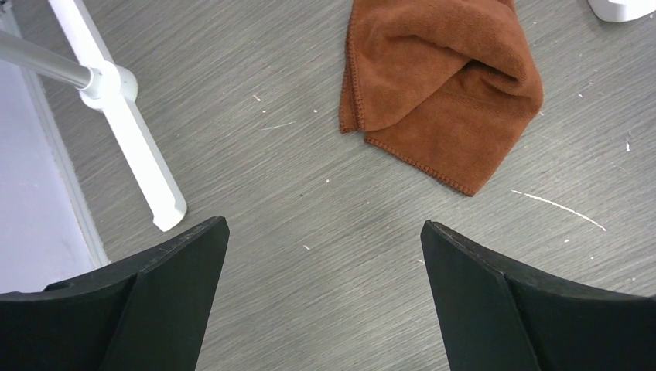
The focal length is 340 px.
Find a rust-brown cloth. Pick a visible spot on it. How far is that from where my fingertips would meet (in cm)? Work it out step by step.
Where the fingertips would meet: at (322, 227), depth ≈ 14.9 cm
Rust-brown cloth: at (442, 88), depth ≈ 29.2 cm
Forward = object depth - fingertip depth = 29.2 - 14.9 = 14.3 cm
Right of the fingertips ≈ 10.3 cm
Down from the fingertips ≈ -10.5 cm
Distance = √(forward² + right² + down²) = √(14.3² + 10.3² + (-10.5)²) = 20.5 cm
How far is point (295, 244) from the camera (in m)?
0.339
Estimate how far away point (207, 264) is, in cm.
12.6
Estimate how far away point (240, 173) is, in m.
0.357
